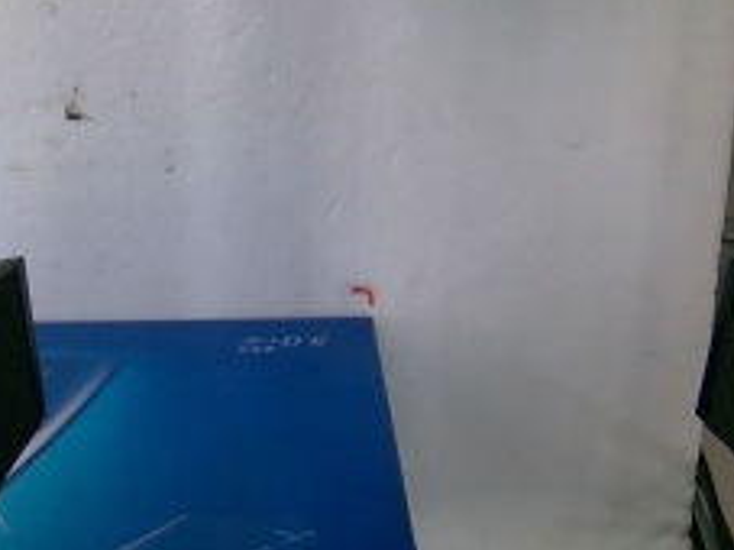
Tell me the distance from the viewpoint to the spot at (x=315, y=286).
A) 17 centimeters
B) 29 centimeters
B
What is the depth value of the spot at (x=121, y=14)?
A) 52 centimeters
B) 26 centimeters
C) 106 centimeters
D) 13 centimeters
B
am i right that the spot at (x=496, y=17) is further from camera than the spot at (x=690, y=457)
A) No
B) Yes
A
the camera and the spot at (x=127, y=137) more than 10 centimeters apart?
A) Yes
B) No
A
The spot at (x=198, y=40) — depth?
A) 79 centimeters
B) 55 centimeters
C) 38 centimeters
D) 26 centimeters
D
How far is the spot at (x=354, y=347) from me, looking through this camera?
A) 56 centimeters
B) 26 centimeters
B
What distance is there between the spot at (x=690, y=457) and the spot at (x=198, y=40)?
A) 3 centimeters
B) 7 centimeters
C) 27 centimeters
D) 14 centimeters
C
